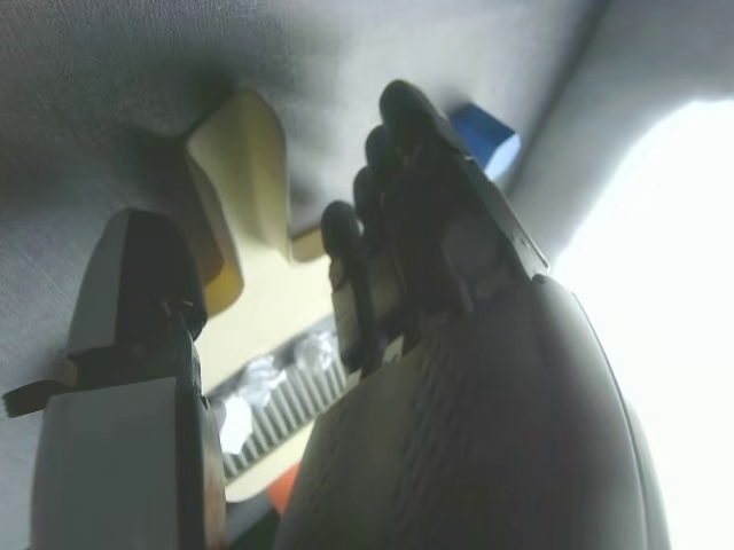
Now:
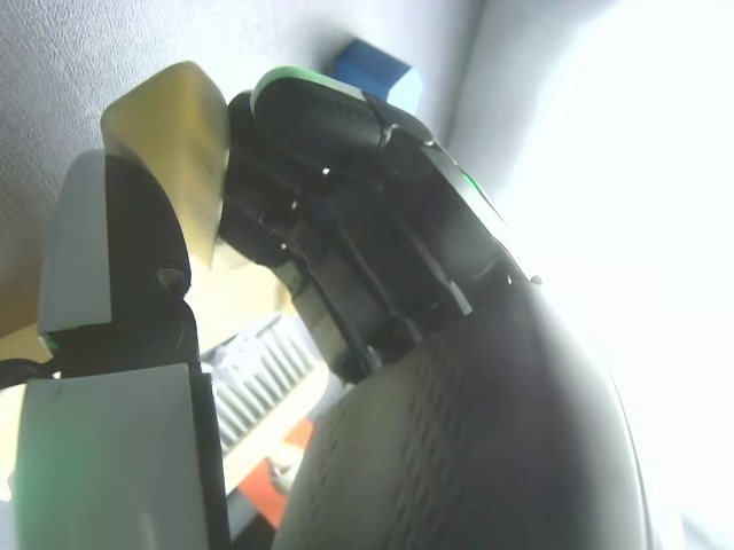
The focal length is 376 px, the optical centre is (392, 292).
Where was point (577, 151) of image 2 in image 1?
[632, 217]
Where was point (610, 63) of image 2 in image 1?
[674, 146]
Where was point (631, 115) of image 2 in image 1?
[687, 192]
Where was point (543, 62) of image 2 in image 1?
[612, 137]
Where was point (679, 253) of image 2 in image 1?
[718, 323]
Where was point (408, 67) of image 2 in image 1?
[512, 131]
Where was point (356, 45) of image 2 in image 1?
[470, 108]
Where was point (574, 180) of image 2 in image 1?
[625, 242]
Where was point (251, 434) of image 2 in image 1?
[301, 433]
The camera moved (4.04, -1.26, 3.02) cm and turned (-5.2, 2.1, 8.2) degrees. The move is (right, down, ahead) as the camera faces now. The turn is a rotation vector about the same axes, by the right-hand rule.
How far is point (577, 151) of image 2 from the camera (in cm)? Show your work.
Same point in image 1: (632, 217)
Lens distortion: small
Without the rotation = (632, 217) rotated by (5.2, -2.1, -8.2) degrees = (604, 150)
Shift in x = 604 - 577 = 27 px
Pixels from centre = 604 - 392 = 212 px
Depth = (focal length * move right - pixels from centre * move ahead) / shift = (376 * 4.04 - 212 * 3.02) / 27 = (1519.04 - 640.24) / 27 = 878.8 / 27 = 32.5 cm
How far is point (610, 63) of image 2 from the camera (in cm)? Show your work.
Same point in image 1: (674, 146)
Lens distortion: small
Without the rotation = (674, 146) rotated by (5.2, -2.1, -8.2) degrees = (639, 70)
Shift in x = 639 - 610 = 29 px
Pixels from centre = 639 - 392 = 247 px
Depth = (focal length * move right - pixels from centre * move ahead) / shift = (376 * 4.04 - 247 * 3.02) / 29 = (1519.04 - 745.94) / 29 = 773.1 / 29 = 26.7 cm
